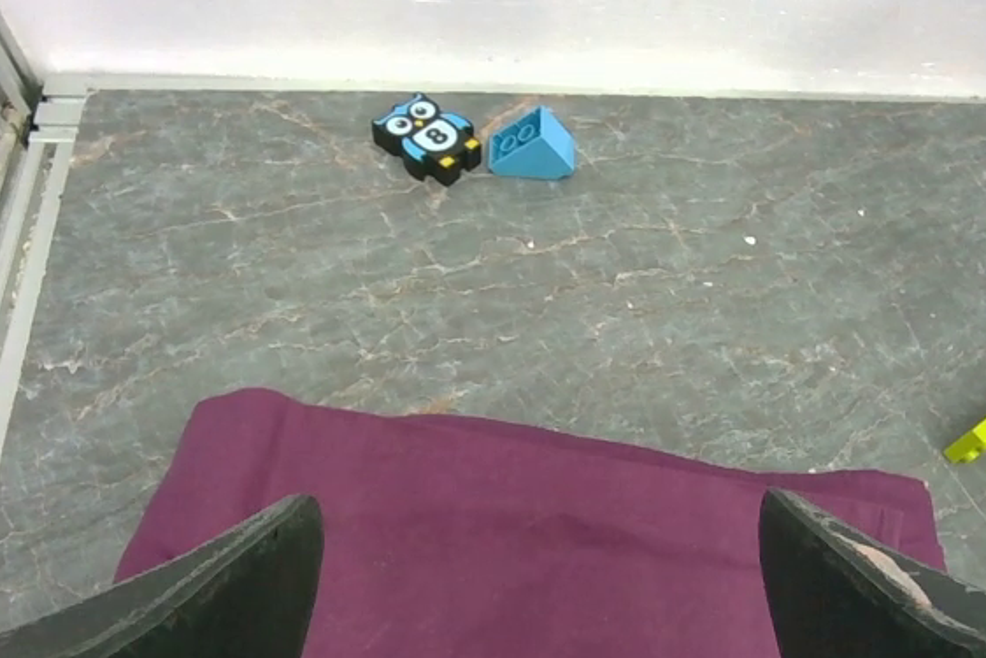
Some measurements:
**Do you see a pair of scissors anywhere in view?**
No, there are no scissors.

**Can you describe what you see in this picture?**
A folded purple cloth lies on a grey marbled surface, with an owl-shaped toy and a blue wedge block near the far edge and part of a yellow-green object at the right.

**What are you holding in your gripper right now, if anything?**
Nothing appears to be held between the gripper's open fingers, though they are over the purple cloth and may be touching it.

